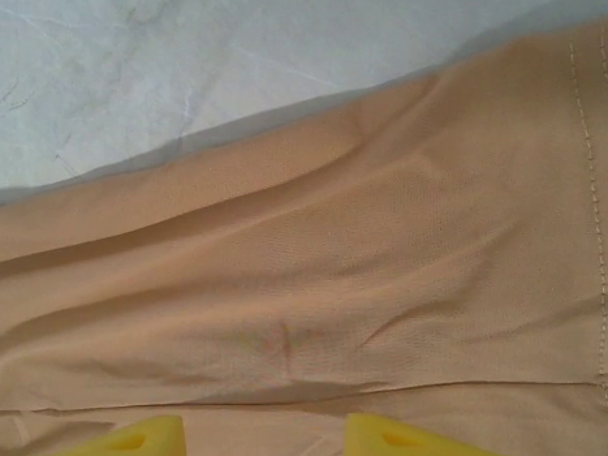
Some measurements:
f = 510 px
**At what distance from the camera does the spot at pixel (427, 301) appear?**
The camera is 16.8 centimeters from the spot at pixel (427, 301).

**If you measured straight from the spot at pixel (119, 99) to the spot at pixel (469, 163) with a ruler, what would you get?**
My estimate is 11.9 centimeters.

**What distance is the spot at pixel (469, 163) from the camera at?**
Somewhere near 15.3 centimeters.

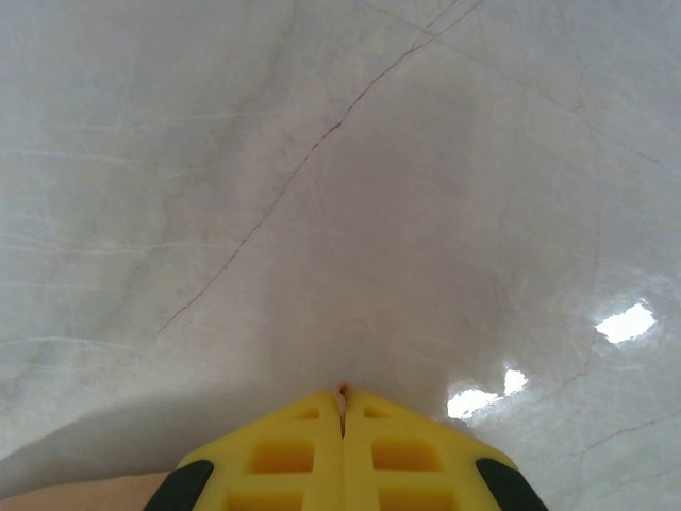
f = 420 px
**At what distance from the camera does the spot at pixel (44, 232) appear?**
The camera is 9.4 centimeters from the spot at pixel (44, 232).

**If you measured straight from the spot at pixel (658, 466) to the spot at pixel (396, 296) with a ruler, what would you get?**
My estimate is 6.9 centimeters.

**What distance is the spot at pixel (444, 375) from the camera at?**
Somewhere near 9.1 centimeters.

